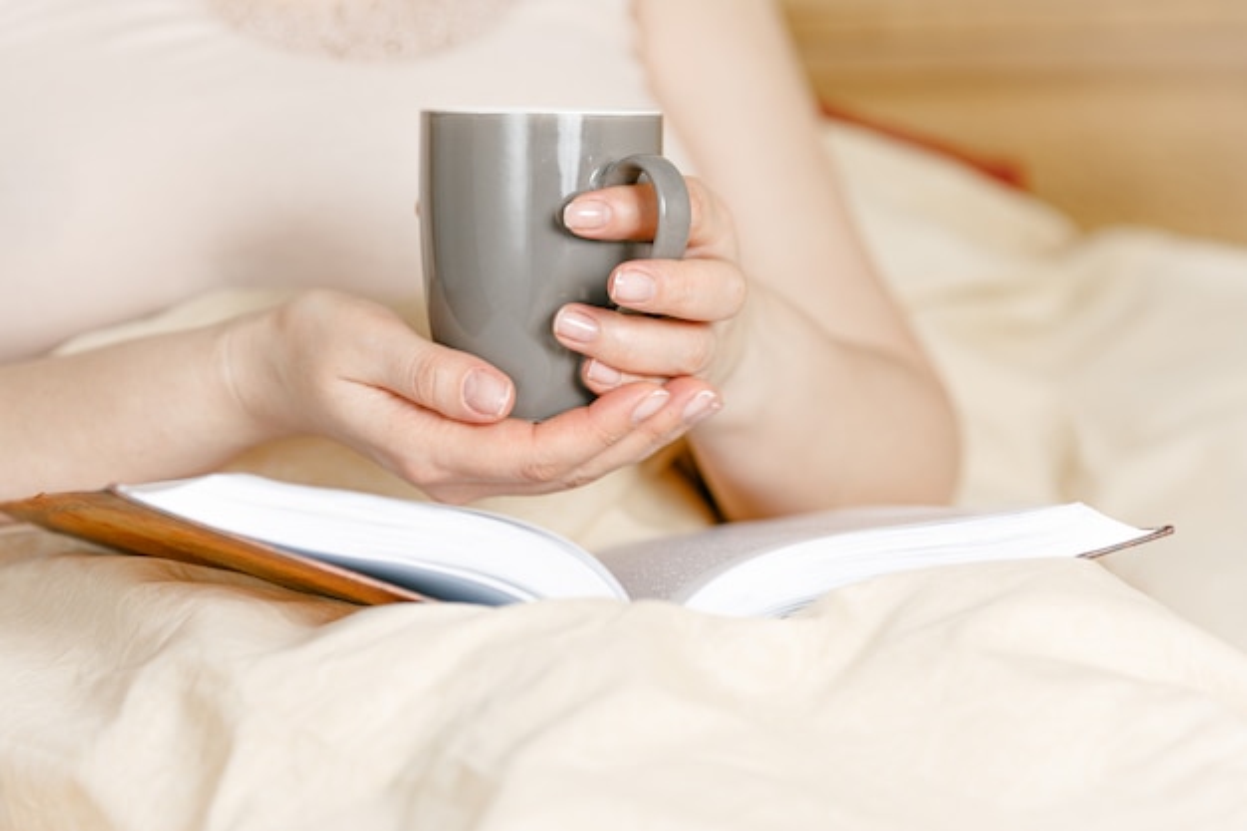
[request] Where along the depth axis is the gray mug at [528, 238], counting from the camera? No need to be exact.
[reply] 864 mm
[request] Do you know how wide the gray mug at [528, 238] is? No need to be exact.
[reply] 89 mm
